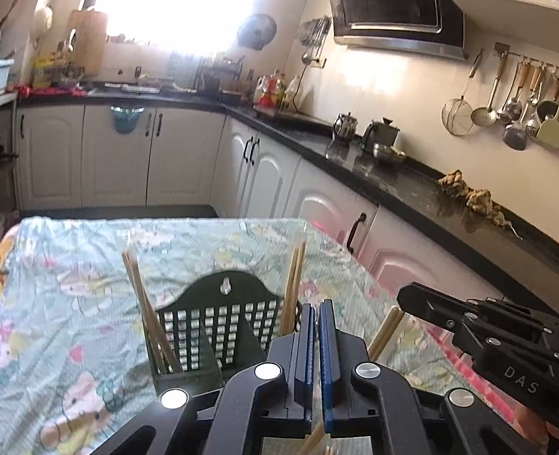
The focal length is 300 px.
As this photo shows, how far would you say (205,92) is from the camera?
182.1 centimetres

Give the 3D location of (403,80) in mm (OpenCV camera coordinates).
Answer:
(584, -731, 1234)

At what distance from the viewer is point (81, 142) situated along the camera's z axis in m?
1.289

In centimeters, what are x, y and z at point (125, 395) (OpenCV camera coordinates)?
(-18.8, 19.1, 27.6)

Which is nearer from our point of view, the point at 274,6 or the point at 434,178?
the point at 434,178

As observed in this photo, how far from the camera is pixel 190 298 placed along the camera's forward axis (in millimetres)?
280

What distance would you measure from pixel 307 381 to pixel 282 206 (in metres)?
1.070

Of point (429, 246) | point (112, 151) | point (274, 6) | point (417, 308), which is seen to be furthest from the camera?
point (274, 6)

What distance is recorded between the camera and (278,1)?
180.7 cm

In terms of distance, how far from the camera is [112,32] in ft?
4.845

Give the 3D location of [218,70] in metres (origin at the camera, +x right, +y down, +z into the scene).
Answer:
(-0.455, -1.107, 1.879)

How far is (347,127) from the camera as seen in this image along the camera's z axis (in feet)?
4.209

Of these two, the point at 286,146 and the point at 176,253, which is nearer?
the point at 176,253

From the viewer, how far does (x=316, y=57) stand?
1.807 metres

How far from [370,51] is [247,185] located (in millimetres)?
1024

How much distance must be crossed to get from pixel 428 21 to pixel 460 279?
111.4 centimetres

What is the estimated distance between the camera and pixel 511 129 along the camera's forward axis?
809mm

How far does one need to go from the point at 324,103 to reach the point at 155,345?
1.807 meters

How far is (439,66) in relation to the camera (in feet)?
3.455

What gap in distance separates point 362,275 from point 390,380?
1.940 feet

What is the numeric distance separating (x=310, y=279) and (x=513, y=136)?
93.6cm

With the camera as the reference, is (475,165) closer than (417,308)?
No

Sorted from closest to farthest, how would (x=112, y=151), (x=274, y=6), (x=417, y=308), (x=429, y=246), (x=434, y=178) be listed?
(x=417, y=308) < (x=429, y=246) < (x=434, y=178) < (x=112, y=151) < (x=274, y=6)
